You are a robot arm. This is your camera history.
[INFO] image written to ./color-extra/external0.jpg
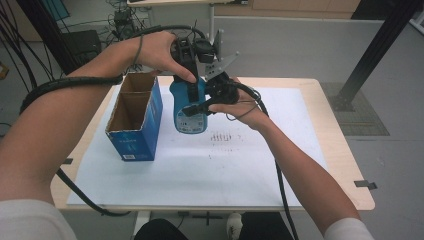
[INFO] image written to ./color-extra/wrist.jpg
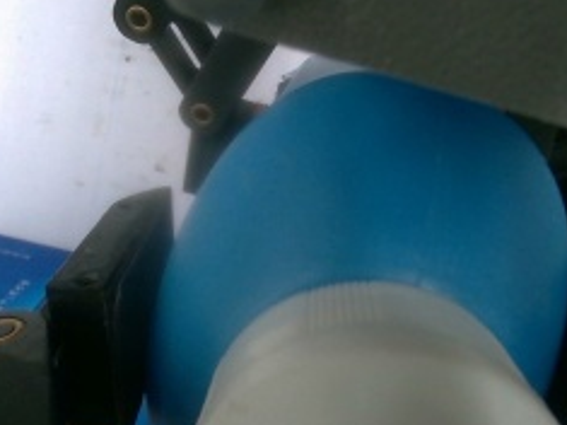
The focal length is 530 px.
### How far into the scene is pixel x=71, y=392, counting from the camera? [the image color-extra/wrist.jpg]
7.4 centimetres

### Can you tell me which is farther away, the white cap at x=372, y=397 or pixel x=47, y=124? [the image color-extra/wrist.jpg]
pixel x=47, y=124

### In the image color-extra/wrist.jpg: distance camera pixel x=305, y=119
7.3 centimetres

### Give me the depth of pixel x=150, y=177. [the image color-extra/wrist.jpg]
36.4 centimetres

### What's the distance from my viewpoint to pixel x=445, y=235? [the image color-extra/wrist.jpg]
6.7 centimetres

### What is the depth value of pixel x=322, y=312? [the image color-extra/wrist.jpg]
5.8 centimetres

